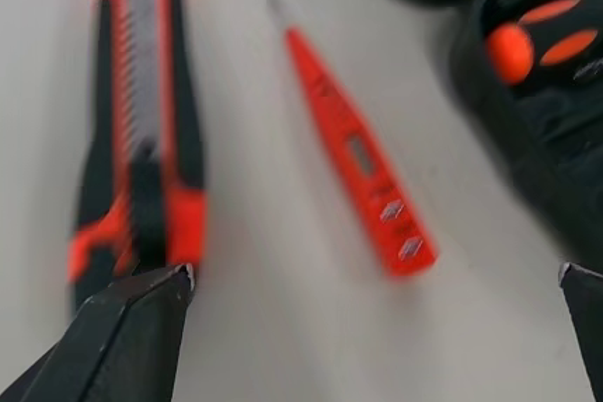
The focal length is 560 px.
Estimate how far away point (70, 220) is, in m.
0.174
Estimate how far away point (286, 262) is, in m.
0.185
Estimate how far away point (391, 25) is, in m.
0.223
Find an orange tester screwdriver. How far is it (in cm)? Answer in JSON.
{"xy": [404, 245], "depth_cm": 17.9}
